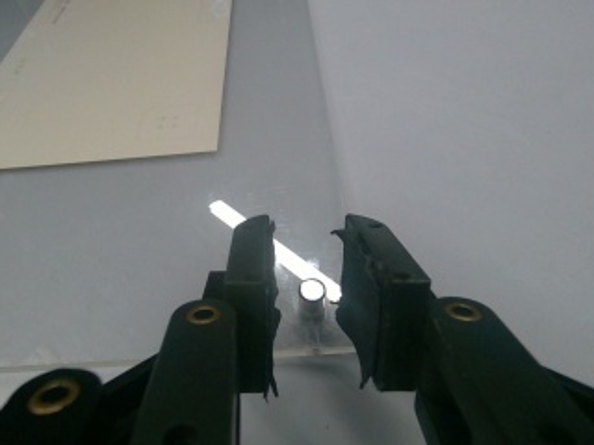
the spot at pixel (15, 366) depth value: 11.7 centimetres
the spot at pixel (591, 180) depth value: 15.5 centimetres
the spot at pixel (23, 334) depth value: 12.3 centimetres
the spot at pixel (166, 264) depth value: 13.7 centimetres
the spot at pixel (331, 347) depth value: 10.0 centimetres
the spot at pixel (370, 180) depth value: 15.8 centimetres
